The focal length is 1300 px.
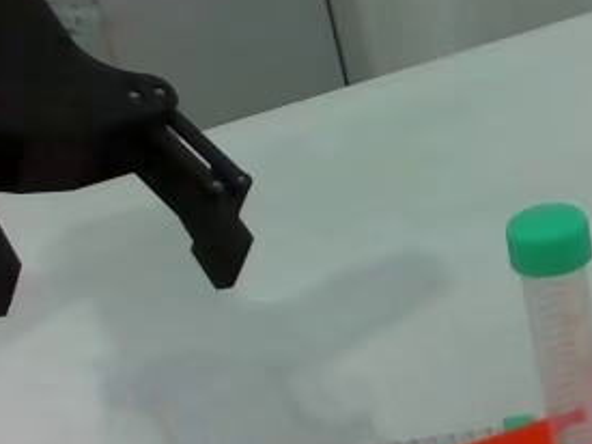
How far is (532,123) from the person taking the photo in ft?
2.44

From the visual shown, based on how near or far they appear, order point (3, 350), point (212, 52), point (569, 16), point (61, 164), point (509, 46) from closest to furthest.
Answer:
point (61, 164)
point (3, 350)
point (509, 46)
point (569, 16)
point (212, 52)

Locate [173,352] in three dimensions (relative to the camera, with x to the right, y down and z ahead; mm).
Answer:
(-55, 59, 592)

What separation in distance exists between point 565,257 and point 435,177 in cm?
41.6

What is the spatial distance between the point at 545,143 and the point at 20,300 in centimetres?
29.3

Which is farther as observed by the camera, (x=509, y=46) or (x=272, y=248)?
(x=509, y=46)

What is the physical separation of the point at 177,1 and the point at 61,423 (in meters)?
1.71

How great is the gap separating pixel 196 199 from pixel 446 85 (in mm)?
453

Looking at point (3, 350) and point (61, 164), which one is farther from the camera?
point (3, 350)

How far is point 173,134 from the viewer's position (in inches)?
16.25

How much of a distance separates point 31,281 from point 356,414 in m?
0.26

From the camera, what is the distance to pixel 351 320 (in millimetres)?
581

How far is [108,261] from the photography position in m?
0.70

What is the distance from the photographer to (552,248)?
29.1 cm

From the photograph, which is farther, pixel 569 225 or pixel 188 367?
pixel 188 367

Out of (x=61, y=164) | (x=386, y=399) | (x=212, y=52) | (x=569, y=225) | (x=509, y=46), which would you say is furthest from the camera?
(x=212, y=52)

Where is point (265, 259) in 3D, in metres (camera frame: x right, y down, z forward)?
(-0.015, 0.019, 0.658)

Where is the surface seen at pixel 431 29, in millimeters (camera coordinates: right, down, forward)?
(185, -264, 1766)

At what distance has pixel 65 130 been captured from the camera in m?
0.39

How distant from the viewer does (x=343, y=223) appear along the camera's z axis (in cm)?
67.8

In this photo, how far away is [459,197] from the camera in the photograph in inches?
26.61

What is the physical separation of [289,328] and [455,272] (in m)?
0.08

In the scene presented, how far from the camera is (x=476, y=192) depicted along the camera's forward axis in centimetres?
67.4
